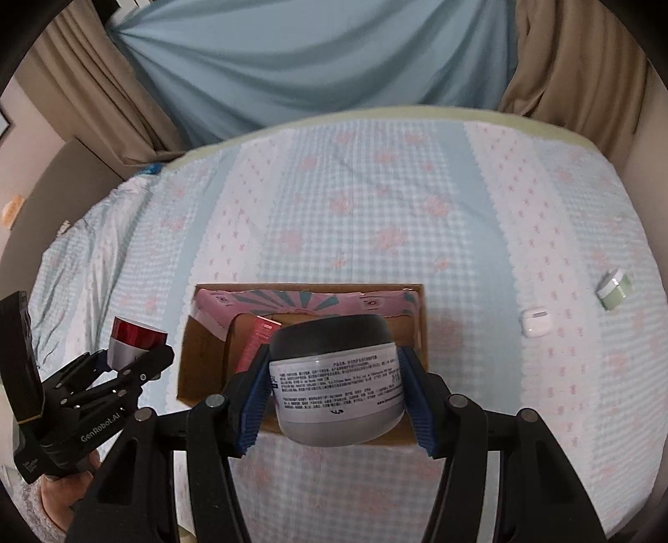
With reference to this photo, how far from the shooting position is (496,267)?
0.326m

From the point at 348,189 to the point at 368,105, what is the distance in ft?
1.701

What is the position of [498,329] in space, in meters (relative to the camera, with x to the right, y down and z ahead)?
(0.225, 0.062, 0.294)

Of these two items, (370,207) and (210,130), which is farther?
(210,130)

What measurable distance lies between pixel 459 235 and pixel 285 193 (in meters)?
0.331

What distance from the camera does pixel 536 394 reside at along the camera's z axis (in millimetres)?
243

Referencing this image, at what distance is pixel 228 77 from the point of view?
609mm

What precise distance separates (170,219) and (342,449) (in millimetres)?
638

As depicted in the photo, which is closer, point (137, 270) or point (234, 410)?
point (234, 410)

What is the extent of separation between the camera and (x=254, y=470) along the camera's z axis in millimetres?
289

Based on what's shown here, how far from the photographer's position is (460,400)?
0.227 ft

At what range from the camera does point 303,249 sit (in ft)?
1.366

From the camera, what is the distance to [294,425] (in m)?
0.082

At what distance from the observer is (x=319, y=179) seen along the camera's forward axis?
0.471m

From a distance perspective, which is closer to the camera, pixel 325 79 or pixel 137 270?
pixel 137 270

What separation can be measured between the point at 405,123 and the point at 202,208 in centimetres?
51.0

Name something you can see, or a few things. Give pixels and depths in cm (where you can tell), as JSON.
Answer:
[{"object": "white earbud case", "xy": [537, 322], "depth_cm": 27.0}, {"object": "black lid", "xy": [330, 336], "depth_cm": 8.6}, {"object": "small green jar", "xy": [614, 287]}, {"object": "red carton", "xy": [257, 343]}, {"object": "checked bedspread", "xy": [376, 200], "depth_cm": 42.0}]

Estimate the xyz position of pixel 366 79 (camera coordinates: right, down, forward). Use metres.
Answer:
(0.105, -0.650, 0.615)
